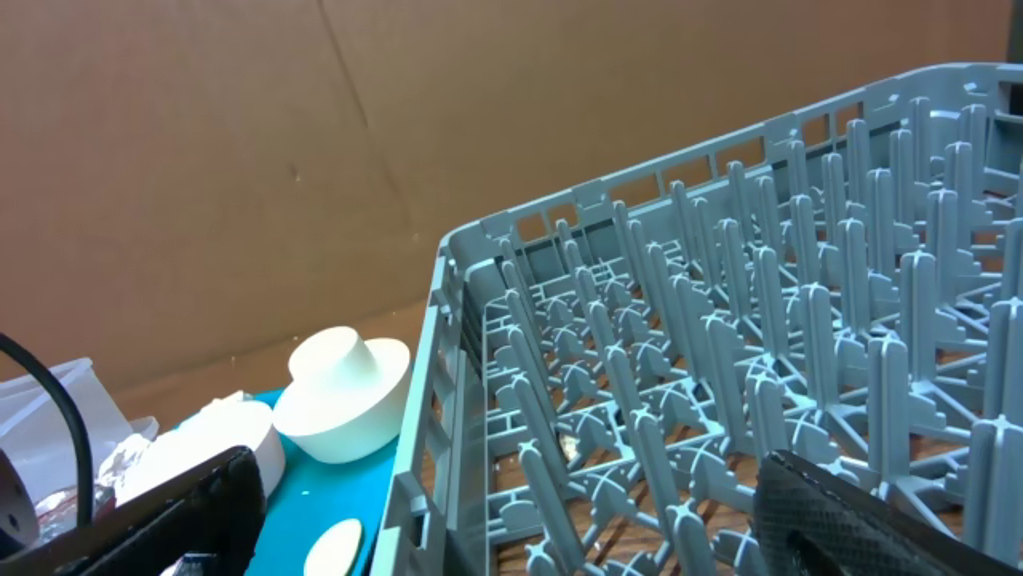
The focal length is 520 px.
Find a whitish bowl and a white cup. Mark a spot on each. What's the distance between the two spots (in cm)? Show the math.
Whitish bowl: pixel (349, 420), depth ≈ 38.7 cm
White cup: pixel (328, 356), depth ≈ 40.5 cm
Difference in the image plane ≈ 5.0 cm
Depth difference = 40.5 - 38.7 = 1.8 cm
Straight-line distance = √(difference in the image plane² + depth difference²) = √(5.0² + 1.8²) = 5.3 cm
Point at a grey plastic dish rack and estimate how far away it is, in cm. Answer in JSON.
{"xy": [718, 320], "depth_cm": 27.1}
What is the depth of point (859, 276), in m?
0.317
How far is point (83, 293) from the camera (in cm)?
66.0
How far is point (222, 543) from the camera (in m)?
0.083
